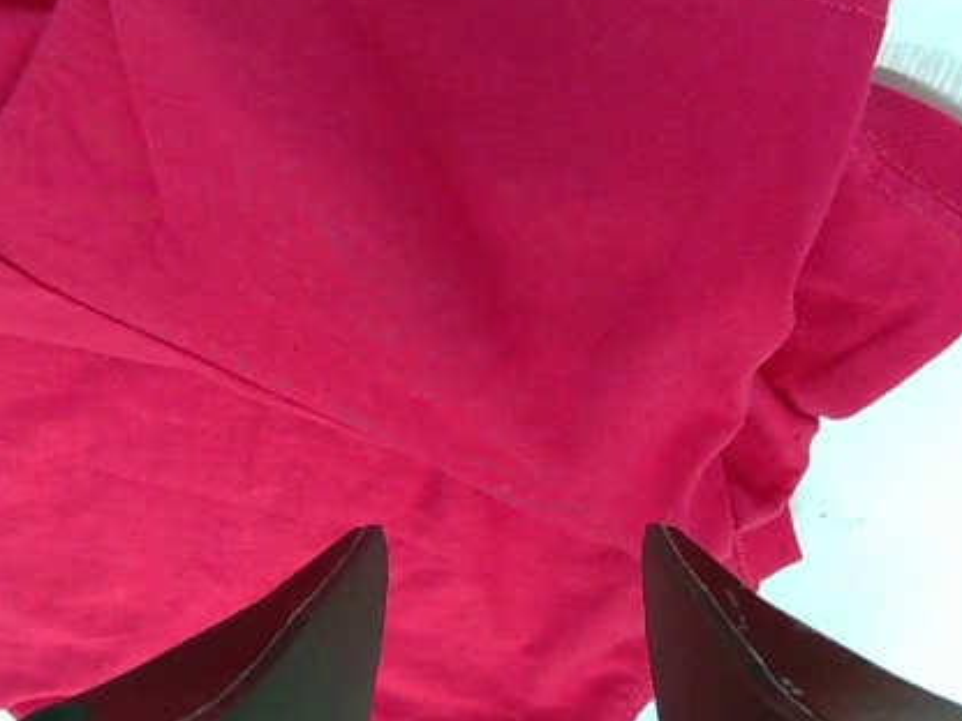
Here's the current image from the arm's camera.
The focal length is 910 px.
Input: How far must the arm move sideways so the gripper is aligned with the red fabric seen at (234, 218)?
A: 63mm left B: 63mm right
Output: A
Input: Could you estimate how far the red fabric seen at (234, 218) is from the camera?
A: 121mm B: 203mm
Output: B
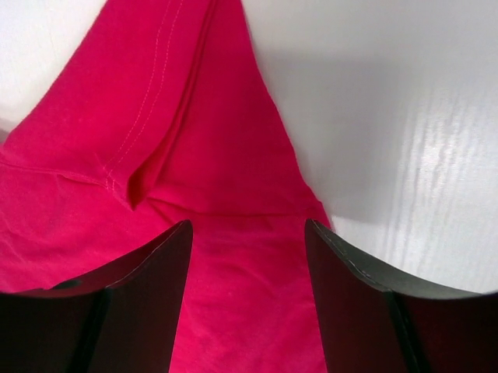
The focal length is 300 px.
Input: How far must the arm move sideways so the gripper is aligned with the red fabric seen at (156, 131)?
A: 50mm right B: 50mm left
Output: B
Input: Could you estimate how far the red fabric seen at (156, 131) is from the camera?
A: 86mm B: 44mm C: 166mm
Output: C
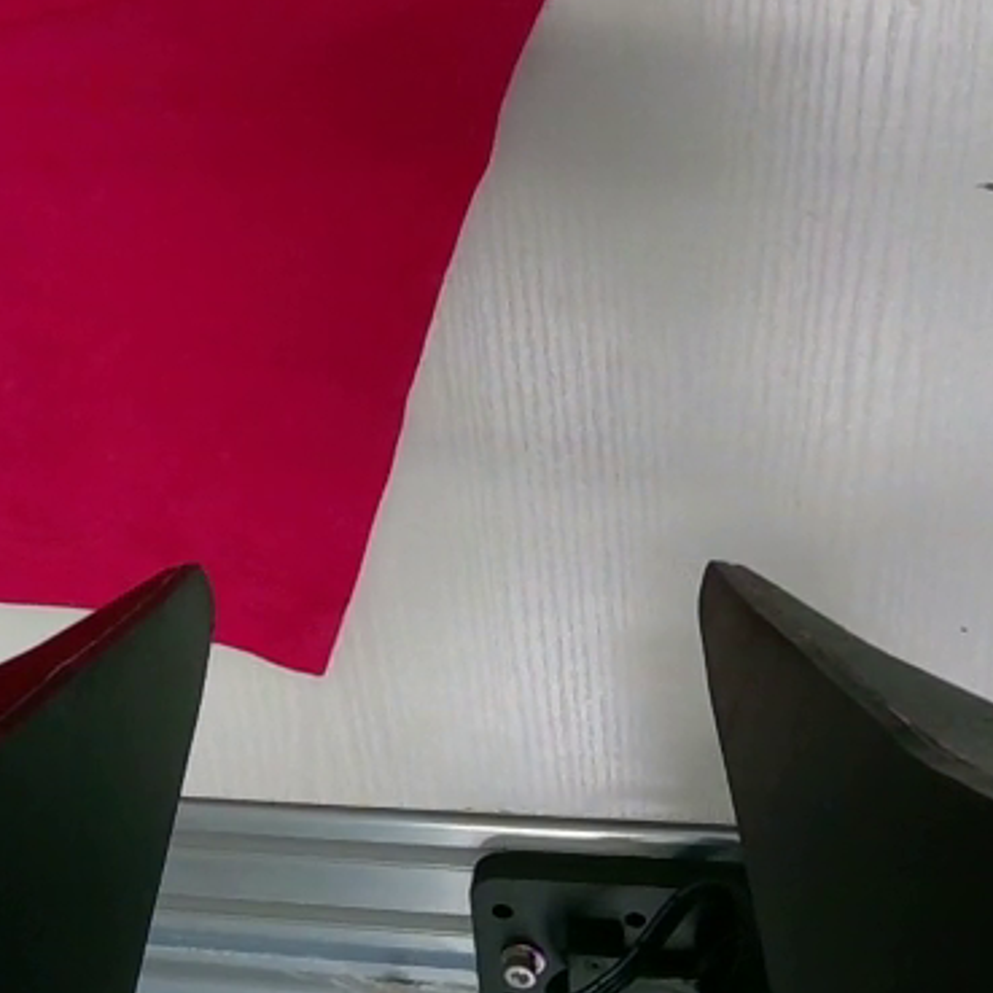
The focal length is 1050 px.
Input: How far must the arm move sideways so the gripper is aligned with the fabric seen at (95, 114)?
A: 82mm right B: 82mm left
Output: B
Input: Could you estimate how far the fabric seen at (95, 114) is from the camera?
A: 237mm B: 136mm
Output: A
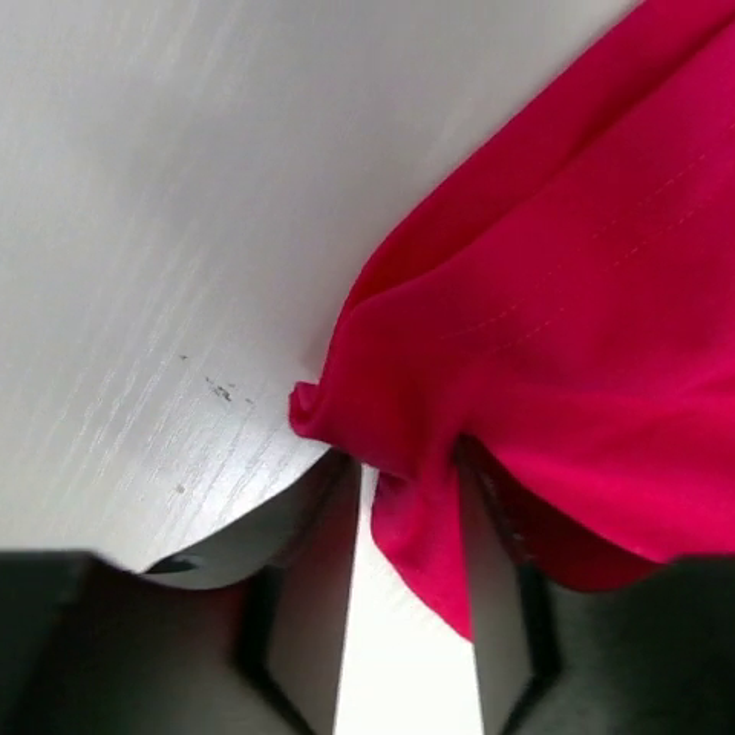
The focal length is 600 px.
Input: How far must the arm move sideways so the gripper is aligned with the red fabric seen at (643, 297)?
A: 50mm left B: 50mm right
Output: B
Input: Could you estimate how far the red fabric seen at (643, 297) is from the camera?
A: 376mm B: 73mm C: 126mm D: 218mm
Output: C
